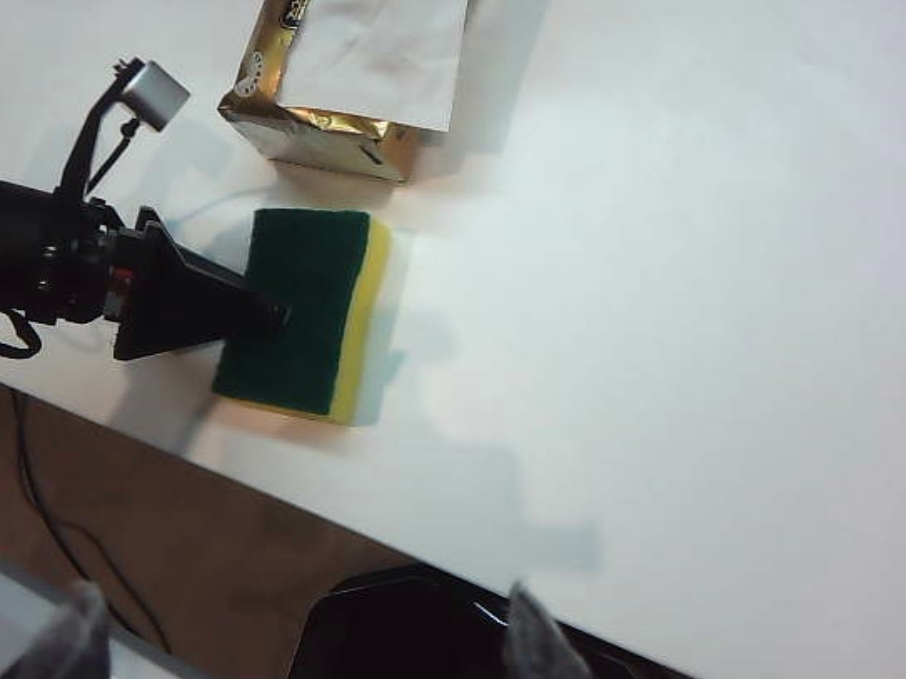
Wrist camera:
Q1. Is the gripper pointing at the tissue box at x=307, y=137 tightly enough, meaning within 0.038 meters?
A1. Nope.

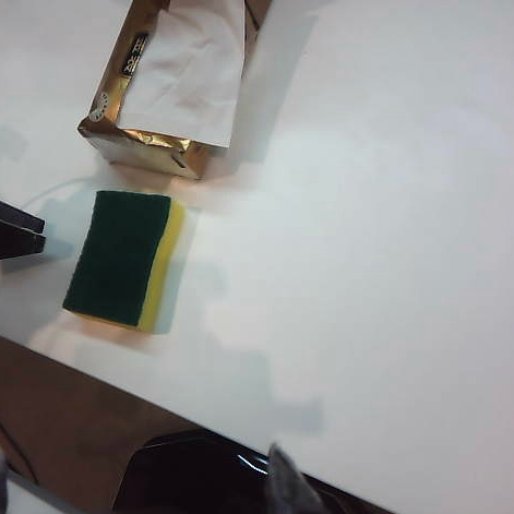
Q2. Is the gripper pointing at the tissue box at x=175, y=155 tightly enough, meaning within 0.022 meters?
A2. Nope.

